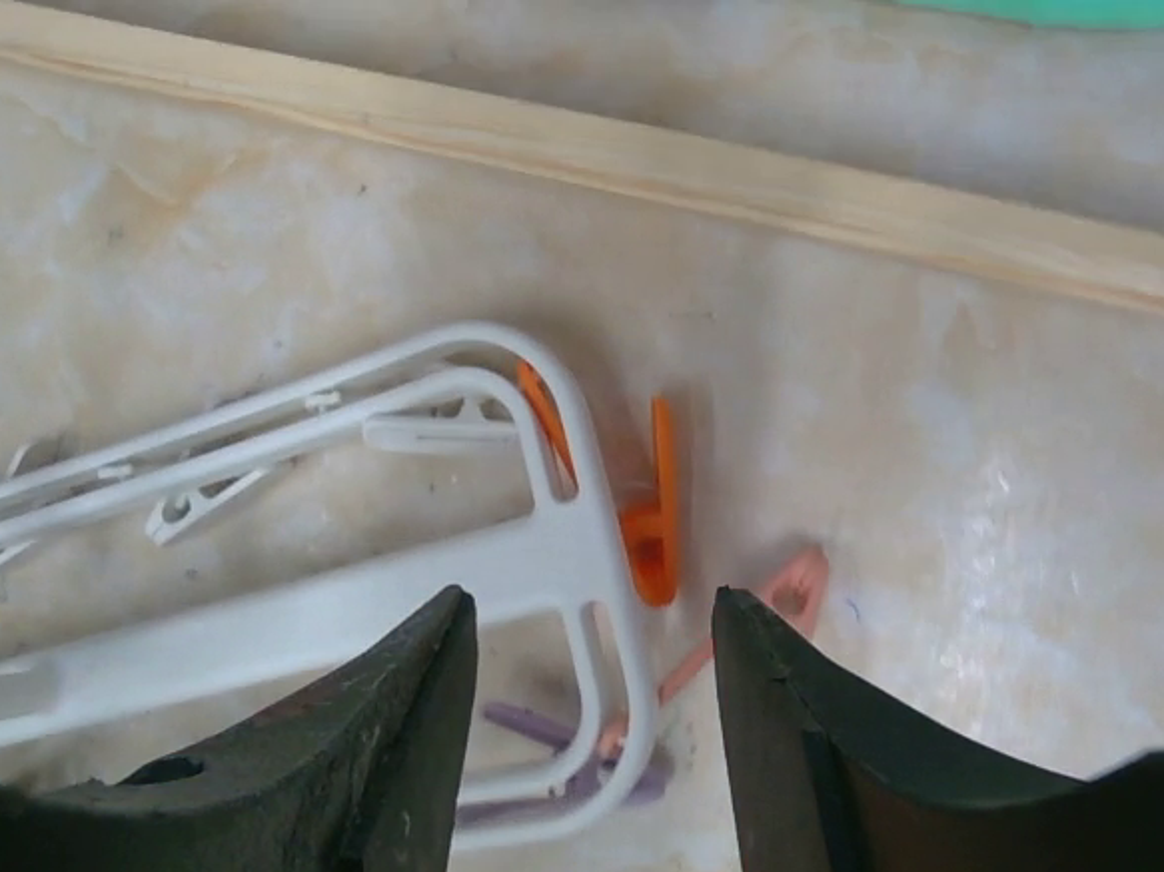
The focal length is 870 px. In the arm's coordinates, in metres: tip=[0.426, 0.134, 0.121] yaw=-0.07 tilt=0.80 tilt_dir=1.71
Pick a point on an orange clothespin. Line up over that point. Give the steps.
Orange clothespin: at (647, 517)
Going straight down, the gripper lands at: (675, 525)
Gap right in the image ~ -0.008 m
Gap up in the image ~ 0.001 m
Image right, in the arm's axes = (cos(yaw), sin(yaw)) = (cos(-0.07), sin(-0.07)) = (0.998, -0.070)
Image up, in the arm's axes = (-sin(yaw), cos(yaw)) = (0.070, 0.998)
Move = gap right * image right + gap up * image up = -0.008 * (0.998, -0.070) + 0.001 * (0.070, 0.998) = (-0.008, 0.002) m
Goal = tip + move = (0.426, 0.134) + (-0.008, 0.002) = (0.418, 0.136) m
Length of the move = sqrt((-0.008)**2 + 0.002**2) = 0.008 m
Already lined up (within 0.02 m)? 0.008 < 0.02, so yes
